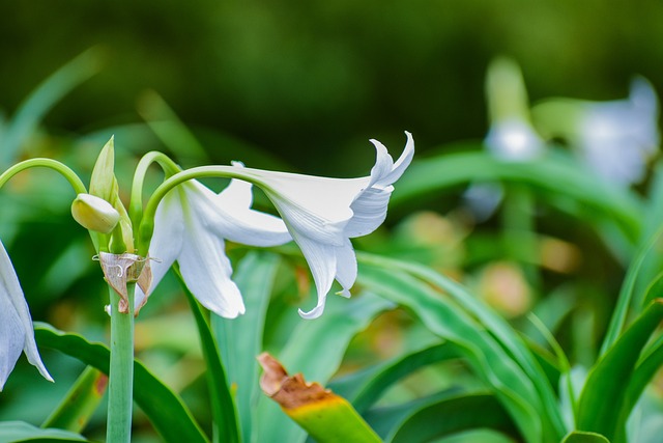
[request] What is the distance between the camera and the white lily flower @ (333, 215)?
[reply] Looks like 53.5 centimetres.
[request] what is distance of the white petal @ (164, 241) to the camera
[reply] Roughly 58.0 centimetres.
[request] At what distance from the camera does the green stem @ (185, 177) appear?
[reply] Estimated at 53.1 centimetres.
